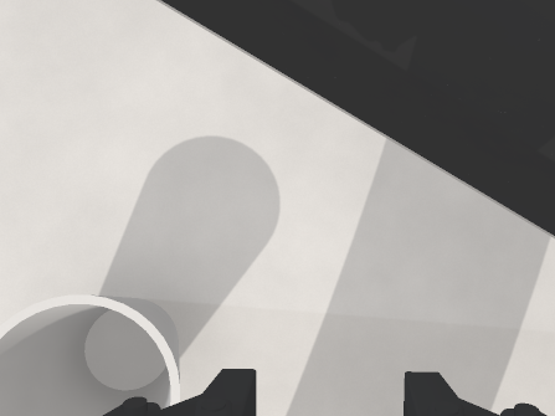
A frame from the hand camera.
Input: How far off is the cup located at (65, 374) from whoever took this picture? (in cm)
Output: The camera is 25.9 centimeters from the cup located at (65, 374).
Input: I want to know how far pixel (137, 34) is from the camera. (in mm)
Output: I'd say 300 millimeters.
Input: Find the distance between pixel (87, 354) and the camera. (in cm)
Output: The depth is 28.4 centimeters.
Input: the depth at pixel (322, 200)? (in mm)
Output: Roughly 301 millimeters.
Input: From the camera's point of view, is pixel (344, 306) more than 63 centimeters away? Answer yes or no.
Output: no
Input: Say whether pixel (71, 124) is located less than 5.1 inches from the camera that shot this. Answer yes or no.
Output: no
